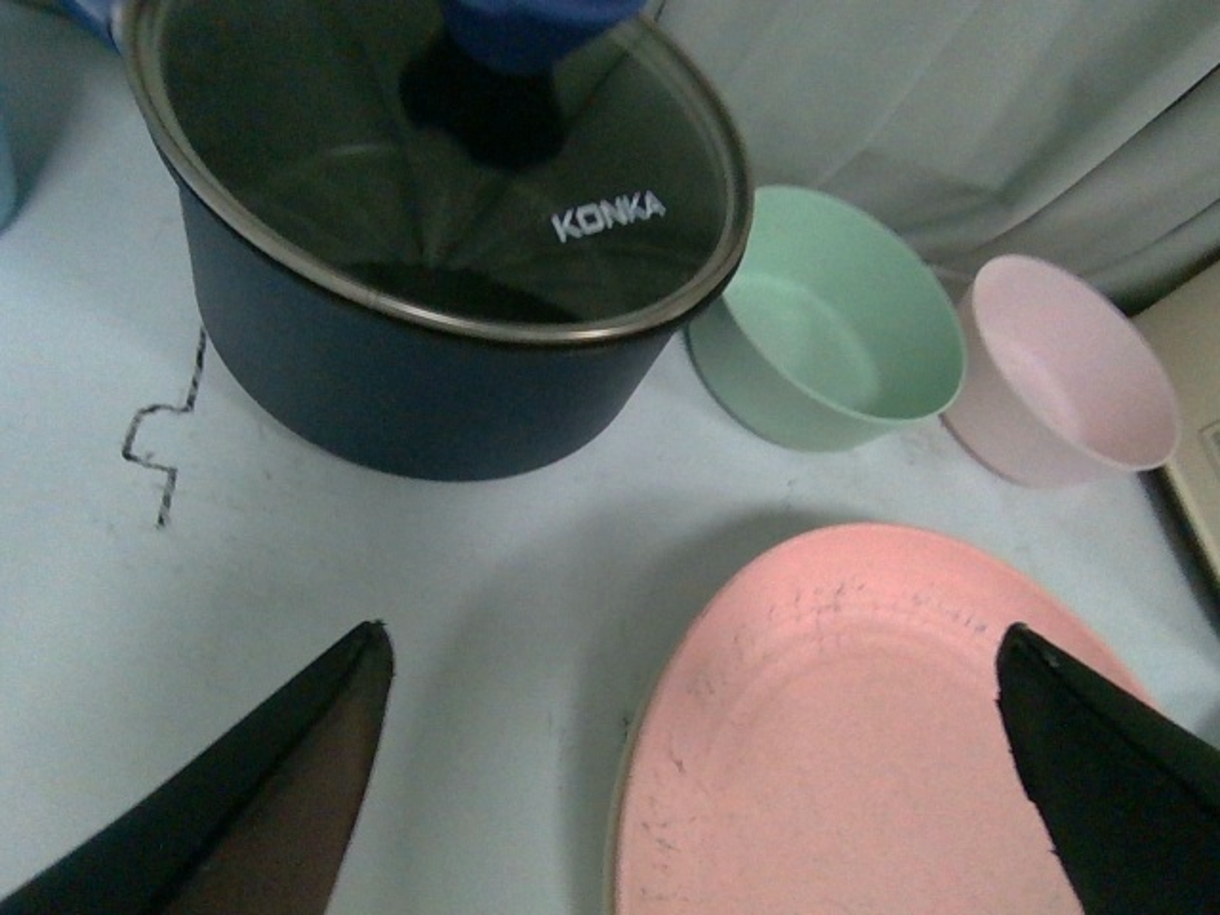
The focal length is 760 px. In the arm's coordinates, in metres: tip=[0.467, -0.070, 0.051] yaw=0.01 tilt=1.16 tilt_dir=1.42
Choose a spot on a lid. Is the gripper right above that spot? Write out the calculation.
Lid: at (607, 214)
Spot straight below the gripper: (458, 811)
Offset right in the image: about 0.002 m
Offset up in the image: about 0.129 m
Image right, in the arm's axes = (cos(yaw), sin(yaw)) = (cos(0.01), sin(0.01)) = (1.000, 0.010)
Image up, in the arm's axes = (-sin(yaw), cos(yaw)) = (-0.010, 1.000)
Move = offset right * image right + offset up * image up = 0.002 * (1.000, 0.010) + 0.129 * (-0.010, 1.000) = (0.001, 0.129) m
Target = tip + move = (0.467, -0.070) + (0.001, 0.129) = (0.468, 0.059) m
Distance to move = sqrt(0.001^2 + 0.129^2) = 0.129 m
Lined up (within 0.02 m)? 0.129 >= 0.02, so no
